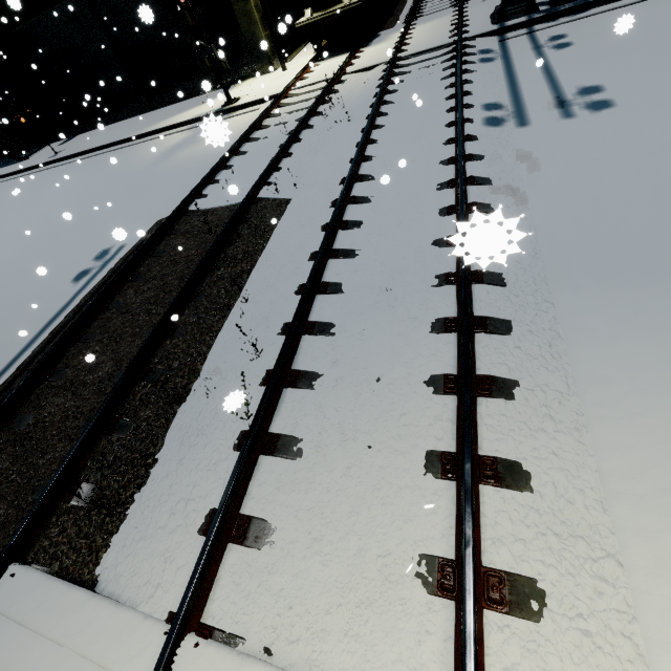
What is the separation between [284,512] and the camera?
307 centimetres

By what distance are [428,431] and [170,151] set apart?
49.6 feet

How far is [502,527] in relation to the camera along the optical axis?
2.54 metres

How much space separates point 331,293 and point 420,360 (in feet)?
5.74

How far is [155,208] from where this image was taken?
973cm

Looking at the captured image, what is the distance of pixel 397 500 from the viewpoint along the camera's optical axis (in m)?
2.85

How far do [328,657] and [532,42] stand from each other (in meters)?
14.1

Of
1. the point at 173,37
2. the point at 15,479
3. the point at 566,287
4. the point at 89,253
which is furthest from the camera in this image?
the point at 173,37

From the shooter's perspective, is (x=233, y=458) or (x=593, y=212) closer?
(x=233, y=458)

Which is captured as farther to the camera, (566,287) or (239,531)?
(566,287)

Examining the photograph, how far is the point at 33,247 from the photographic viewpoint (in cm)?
1059

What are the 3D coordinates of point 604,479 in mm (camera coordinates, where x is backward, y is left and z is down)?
(-2730, -2189, 1173)

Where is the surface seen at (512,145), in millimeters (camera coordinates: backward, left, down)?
(-6285, -3310, -3565)

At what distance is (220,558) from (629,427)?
372 cm

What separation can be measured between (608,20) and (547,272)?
10223 mm

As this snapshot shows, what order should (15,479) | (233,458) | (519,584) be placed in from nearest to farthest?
(519,584)
(233,458)
(15,479)

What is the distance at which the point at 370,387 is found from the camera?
12.1ft

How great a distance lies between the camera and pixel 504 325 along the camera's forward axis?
3.70 metres

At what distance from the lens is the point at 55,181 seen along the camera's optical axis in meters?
15.9

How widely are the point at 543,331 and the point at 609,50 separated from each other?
29.1 feet

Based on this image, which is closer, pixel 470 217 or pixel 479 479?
pixel 479 479

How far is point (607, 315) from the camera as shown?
3.61 m

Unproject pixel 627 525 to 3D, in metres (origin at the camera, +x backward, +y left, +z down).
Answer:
(-2.51, -2.18, 1.42)
